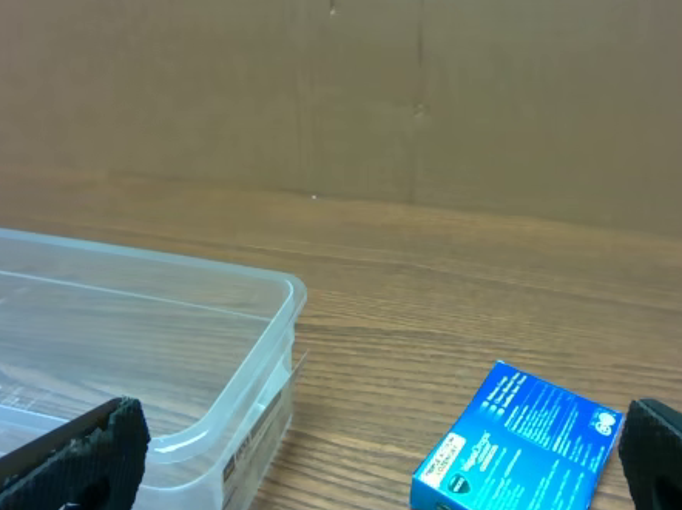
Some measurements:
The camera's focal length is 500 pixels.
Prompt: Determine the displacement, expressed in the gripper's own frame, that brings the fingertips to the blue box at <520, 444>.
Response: right 7.9 cm, down 14.5 cm and forward 13.4 cm

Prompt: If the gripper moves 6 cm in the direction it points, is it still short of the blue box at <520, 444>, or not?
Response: yes

